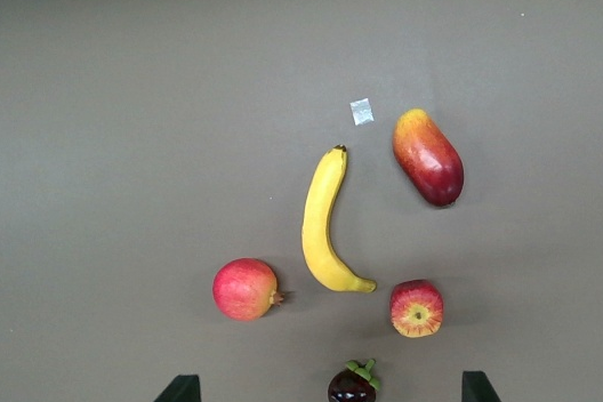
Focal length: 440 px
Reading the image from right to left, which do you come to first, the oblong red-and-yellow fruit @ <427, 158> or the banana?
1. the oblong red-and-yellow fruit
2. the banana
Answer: 1
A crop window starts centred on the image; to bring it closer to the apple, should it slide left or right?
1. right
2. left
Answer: 1
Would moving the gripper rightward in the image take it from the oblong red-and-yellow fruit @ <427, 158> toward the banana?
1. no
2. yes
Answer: 1
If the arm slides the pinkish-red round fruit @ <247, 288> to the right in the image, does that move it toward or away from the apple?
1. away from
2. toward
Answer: 2
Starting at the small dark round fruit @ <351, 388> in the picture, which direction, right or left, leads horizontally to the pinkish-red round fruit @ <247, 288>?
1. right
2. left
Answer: 2
